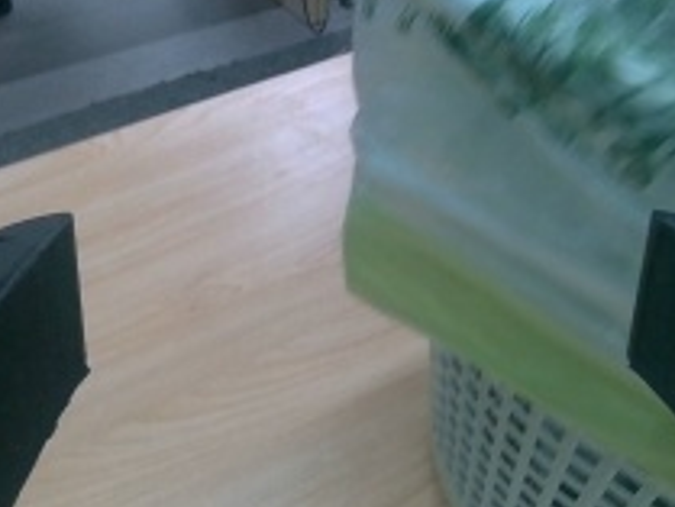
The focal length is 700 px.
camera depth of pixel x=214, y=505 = 32 cm
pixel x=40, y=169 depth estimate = 47 cm
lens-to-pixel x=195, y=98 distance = 157 cm
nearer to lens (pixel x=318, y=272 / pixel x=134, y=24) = pixel x=318, y=272
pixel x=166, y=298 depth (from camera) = 40 cm
